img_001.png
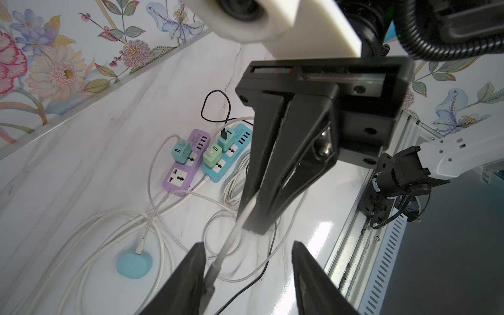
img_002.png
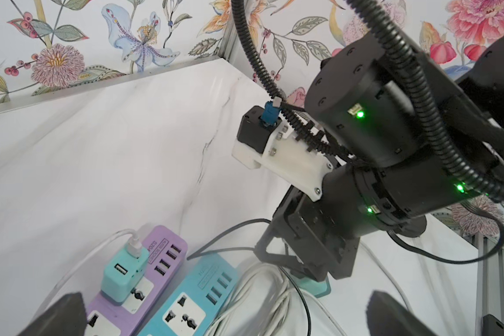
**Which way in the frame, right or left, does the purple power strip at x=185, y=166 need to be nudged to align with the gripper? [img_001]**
Right.

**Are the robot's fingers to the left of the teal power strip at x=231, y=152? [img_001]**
No.

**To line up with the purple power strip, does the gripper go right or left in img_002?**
Left.

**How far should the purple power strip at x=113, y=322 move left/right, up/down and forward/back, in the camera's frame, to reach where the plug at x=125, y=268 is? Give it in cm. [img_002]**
1.2 cm to the right / 4.9 cm up / 0.4 cm back.

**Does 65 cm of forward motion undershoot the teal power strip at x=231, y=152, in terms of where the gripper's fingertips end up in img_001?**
No.

